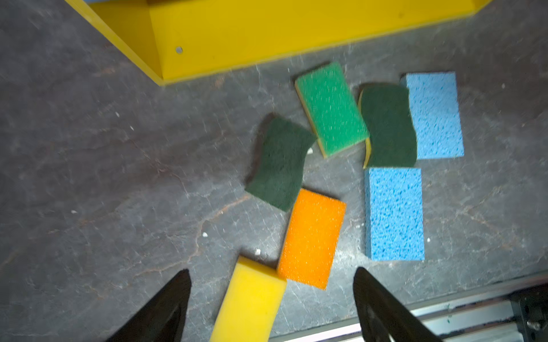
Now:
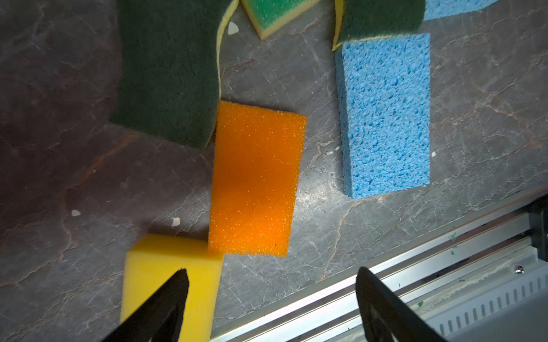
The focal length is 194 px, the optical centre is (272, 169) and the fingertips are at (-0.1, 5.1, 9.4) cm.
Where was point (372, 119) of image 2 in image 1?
[385, 211]
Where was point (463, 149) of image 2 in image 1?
[450, 240]
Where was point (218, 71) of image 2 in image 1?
[303, 174]
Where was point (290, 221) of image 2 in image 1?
[330, 266]
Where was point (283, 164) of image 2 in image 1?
[330, 228]
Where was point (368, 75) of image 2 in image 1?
[383, 186]
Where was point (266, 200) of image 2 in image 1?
[317, 248]
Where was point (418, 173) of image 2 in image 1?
[416, 251]
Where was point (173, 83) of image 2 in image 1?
[279, 177]
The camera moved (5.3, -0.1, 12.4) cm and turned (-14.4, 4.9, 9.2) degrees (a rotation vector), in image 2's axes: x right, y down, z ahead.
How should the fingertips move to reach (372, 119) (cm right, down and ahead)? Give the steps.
In image 1: (385, 211)
Lens distortion: small, but non-square pixels can throw off triangulation
Estimated depth: about 16.1 cm
Right of the camera: about 8.4 cm
Down from the camera: about -3.9 cm
Offset = (right, down, depth) - fingertips = (8.4, -3.9, 16.1) - (-0.1, 5.1, 9.4) = (8.5, -9.0, 6.7) cm
Between the fingers? no
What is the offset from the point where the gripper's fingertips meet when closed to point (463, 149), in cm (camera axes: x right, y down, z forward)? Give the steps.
In image 1: (450, 240)
Lens distortion: small
With the camera's turn undone = (450, 240) rotated by (14.4, -4.9, -9.2) degrees = (420, 161)
Disparity in x = 420 - 463 = -43 px
Pixels from centre = 420 - 272 = 148 px
Depth = (focal length * move right - pixels from centre * move ahead) / disparity = (194 * 5.3 - 148 * 12.4) / (-43) = (1028.2 - 1835.2) / (-43) = -807 / (-43) = 18.8 cm
Right of the camera: about 18.7 cm
Down from the camera: about -1.8 cm
Offset = (right, down, depth) - fingertips = (18.7, -1.8, 18.8) - (-0.1, 5.1, 9.4) = (18.8, -6.9, 9.4) cm
Between the fingers? no
